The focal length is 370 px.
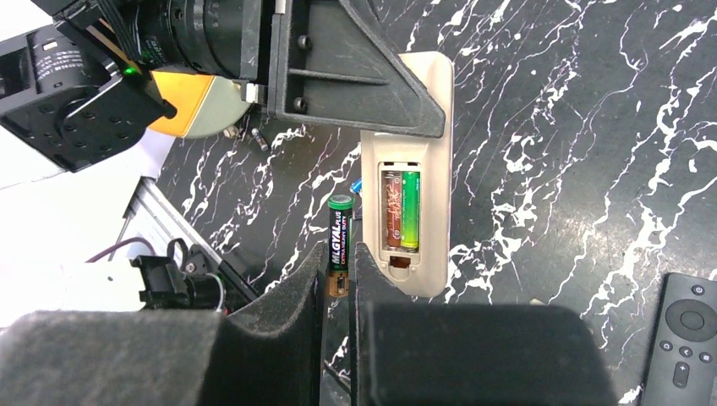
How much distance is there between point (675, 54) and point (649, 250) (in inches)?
7.10

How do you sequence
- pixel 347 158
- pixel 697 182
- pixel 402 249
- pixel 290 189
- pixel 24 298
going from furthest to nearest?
pixel 290 189 → pixel 347 158 → pixel 24 298 → pixel 697 182 → pixel 402 249

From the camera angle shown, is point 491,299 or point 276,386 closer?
point 276,386

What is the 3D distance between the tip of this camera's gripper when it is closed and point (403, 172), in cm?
6.4

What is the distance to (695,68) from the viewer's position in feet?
1.054

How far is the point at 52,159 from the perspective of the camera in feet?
0.732

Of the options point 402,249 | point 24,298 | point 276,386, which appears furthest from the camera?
point 24,298

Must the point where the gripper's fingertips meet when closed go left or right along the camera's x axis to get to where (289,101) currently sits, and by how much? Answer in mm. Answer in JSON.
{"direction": "left", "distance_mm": 26}

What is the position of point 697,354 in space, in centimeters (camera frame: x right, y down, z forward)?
(26.3, 11.5, 28.3)

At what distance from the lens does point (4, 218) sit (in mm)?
588

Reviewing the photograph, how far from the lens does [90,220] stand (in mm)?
689

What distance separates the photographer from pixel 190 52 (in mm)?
210

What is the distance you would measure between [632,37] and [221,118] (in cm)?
51.1

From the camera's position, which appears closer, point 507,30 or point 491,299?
point 491,299

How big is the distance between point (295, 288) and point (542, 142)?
0.357 meters

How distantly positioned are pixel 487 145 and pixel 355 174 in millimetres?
167

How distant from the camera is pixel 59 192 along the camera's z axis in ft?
2.057

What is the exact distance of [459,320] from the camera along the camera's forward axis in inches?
1.32

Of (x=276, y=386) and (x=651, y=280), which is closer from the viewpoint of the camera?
(x=276, y=386)

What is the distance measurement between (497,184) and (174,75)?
0.419 metres

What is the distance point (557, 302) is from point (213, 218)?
0.508 metres

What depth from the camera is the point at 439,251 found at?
0.645ft

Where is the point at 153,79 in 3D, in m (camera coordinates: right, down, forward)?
(-0.132, -0.081, 0.233)

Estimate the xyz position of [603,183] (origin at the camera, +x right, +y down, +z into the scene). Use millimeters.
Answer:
(230, -21, 342)

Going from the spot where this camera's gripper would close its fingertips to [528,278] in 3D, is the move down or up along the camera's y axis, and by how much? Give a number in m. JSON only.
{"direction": "down", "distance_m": 0.054}

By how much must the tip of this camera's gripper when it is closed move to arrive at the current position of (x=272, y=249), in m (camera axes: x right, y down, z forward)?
(-0.117, 0.045, 0.383)

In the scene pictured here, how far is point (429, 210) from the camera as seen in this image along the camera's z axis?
0.629 ft
